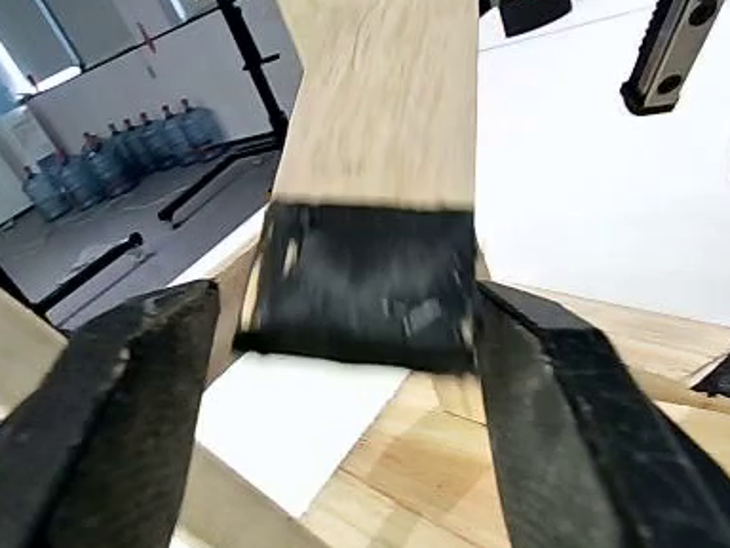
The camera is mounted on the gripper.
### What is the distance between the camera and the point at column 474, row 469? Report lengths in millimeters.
230 millimeters, roughly.

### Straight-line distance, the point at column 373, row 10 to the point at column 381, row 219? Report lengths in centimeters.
4 centimeters or so.

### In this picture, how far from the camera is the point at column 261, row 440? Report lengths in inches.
I'd estimate 13 inches.

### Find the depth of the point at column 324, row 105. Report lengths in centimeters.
About 10 centimeters.

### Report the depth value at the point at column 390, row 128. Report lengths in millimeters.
Depth: 100 millimeters.

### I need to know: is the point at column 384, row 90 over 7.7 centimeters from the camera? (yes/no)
yes

